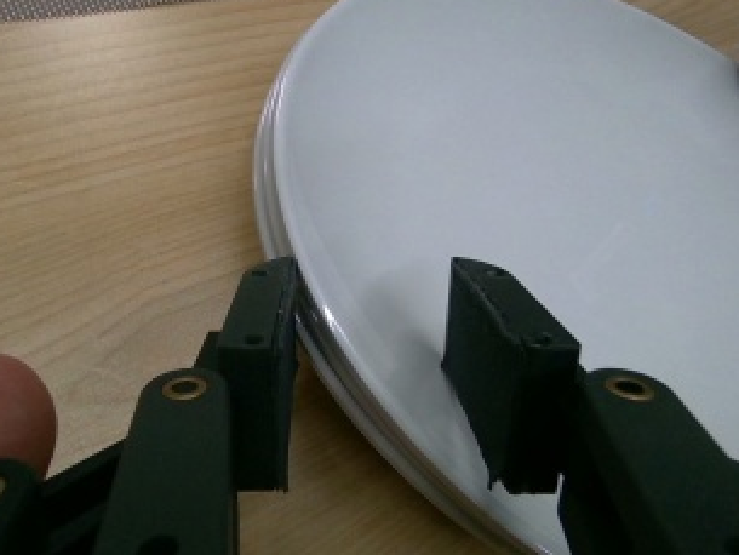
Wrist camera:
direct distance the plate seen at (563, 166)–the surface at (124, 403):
5.8 inches.
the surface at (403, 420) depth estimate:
3.5 inches.
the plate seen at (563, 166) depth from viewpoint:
6.9 inches.
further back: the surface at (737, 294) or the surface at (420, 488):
The surface at (737, 294).
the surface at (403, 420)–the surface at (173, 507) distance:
1.8 inches.
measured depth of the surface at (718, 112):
8.2 inches.
